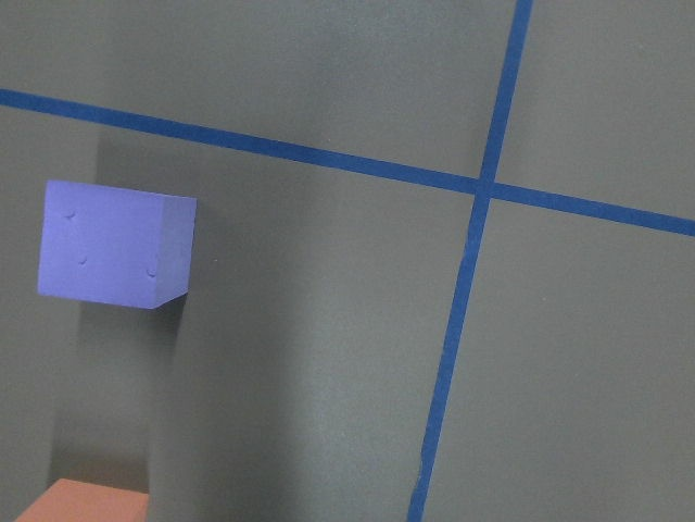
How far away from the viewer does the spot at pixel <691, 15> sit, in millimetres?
312
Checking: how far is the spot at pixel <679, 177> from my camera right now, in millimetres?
321
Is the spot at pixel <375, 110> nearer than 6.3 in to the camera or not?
Nope.
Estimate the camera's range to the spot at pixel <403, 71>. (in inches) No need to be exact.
12
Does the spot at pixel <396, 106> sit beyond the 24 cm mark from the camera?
Yep.
